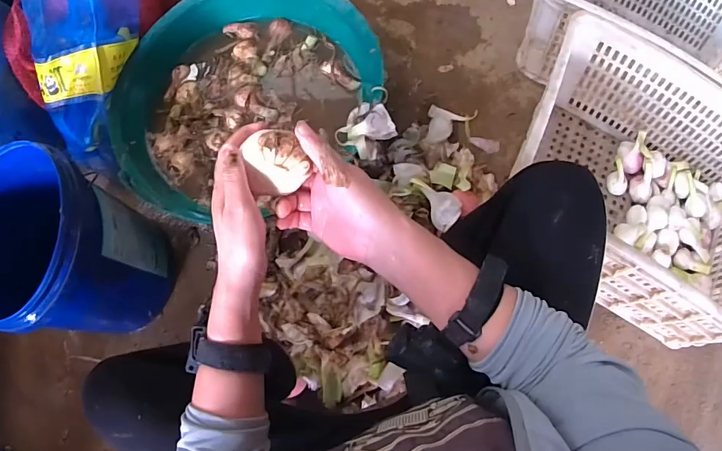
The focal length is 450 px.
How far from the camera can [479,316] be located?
0.34 m

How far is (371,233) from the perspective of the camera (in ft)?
1.20

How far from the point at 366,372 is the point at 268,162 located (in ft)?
1.65

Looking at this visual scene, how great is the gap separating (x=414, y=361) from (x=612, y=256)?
1.290 feet

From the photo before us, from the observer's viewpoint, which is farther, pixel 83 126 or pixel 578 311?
pixel 83 126

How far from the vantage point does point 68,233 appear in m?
0.53

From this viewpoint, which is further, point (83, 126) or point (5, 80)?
point (83, 126)

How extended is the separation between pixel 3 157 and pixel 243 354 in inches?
24.57

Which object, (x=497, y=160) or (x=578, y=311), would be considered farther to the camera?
(x=497, y=160)

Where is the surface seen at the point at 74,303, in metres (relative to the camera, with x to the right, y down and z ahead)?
(-0.437, 0.132, 0.595)

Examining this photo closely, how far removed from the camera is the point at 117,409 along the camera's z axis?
40.5 cm

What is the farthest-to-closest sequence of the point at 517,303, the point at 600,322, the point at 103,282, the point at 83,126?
1. the point at 83,126
2. the point at 600,322
3. the point at 103,282
4. the point at 517,303

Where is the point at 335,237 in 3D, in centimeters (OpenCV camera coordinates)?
(-2.2, 1.0, 39.9)

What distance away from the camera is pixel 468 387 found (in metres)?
0.38

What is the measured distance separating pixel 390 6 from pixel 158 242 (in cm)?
78.5

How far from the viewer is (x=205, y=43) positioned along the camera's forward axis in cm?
92.7

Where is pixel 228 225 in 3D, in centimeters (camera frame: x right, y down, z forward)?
(-10.6, 0.1, 35.3)

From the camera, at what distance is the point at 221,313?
35.7 cm

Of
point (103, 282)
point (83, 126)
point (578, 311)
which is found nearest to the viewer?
point (578, 311)

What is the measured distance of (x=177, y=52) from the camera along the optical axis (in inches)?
35.13

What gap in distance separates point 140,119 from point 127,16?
0.23m

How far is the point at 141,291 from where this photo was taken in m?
0.79

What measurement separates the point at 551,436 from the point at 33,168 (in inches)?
35.67
